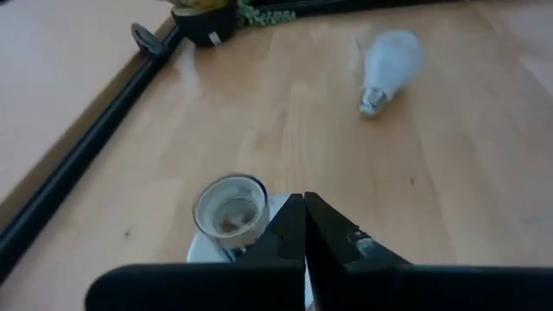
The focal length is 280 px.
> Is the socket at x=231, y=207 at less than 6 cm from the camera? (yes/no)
No.
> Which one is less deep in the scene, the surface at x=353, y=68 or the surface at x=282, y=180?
The surface at x=282, y=180.
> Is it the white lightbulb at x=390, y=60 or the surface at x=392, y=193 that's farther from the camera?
The white lightbulb at x=390, y=60.
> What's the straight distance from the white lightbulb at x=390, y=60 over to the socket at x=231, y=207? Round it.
23 cm.
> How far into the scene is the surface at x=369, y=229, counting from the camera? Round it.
21 cm.
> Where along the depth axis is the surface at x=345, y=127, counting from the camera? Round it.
28 cm.
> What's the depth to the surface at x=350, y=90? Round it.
32 cm.
